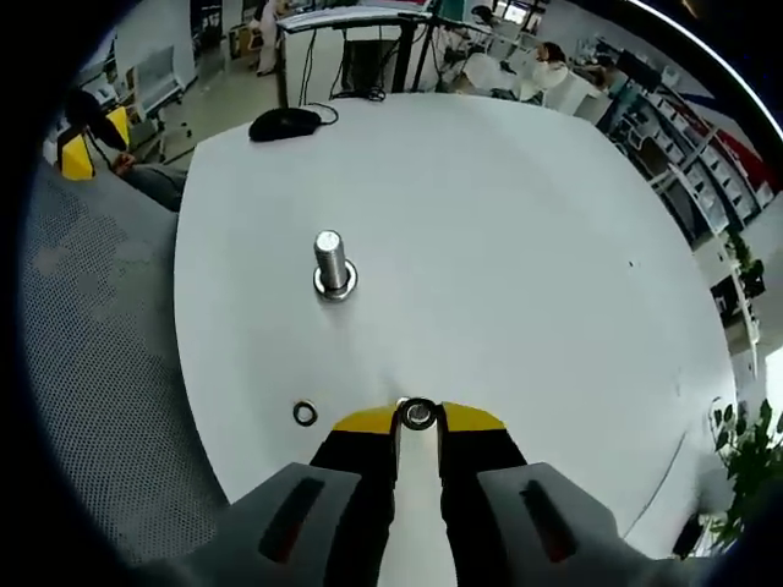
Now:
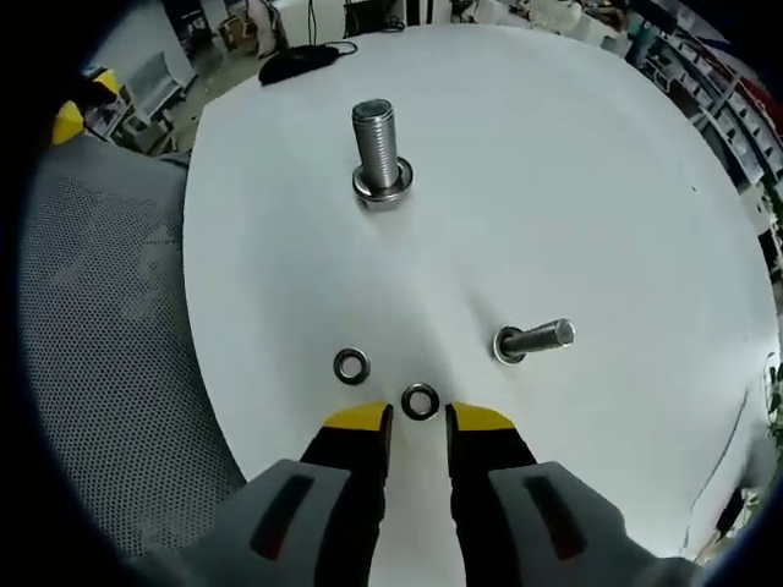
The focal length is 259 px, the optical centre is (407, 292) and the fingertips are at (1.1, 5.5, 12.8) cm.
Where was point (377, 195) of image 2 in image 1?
[330, 293]
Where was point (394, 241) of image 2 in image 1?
[342, 330]
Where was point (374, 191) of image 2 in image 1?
[328, 290]
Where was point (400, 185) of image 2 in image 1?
[348, 287]
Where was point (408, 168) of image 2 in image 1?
[354, 272]
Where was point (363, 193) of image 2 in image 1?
[320, 290]
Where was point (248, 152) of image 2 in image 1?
[232, 217]
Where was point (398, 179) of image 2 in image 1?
[346, 282]
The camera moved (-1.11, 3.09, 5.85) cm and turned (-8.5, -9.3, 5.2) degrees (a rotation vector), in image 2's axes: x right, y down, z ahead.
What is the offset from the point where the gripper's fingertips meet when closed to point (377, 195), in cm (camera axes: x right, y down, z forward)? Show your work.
Same point in image 1: (330, 293)
Lens distortion: too large to triangulate
Depth by eye ~ 14.0 cm
Right of the camera ~ -1.7 cm
Down from the camera ~ -5.6 cm
From the fingertips = (right, down, depth) - fingertips = (-1.7, -5.6, 14.0) - (1.1, 5.5, 12.8) = (-2.8, -11.1, 1.2) cm
Between the fingers? no
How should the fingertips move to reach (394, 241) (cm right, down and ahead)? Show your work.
Same point in image 1: (342, 330)
Lens distortion: small
With the camera's turn undone = (342, 330) rotated by (8.5, 9.3, -5.2) degrees = (388, 294)
Disparity in y = 294 - 241 = 53 px
Pixels from centre = 294 - 292 = 2 px
Depth = (focal length * move down - pixels from centre * move ahead) / disparity = (259 * 3.09 - 2 * 5.85) / 53 = (800.31 - 11.7) / 53 = 788.61 / 53 = 14.9 cm
Right of the camera = (x - centre x) * depth / focal length = (394 - 407) * 14.9 / 259 = -0.7 cm
Down from the camera = (y - centre y) * depth / focal length = (241 - 292) * 14.9 / 259 = -2.9 cm
From the fingertips = (right, down, depth) - fingertips = (-0.7, -2.9, 14.9) - (1.1, 5.5, 12.8) = (-1.8, -8.4, 2.1) cm
Between the fingers? no
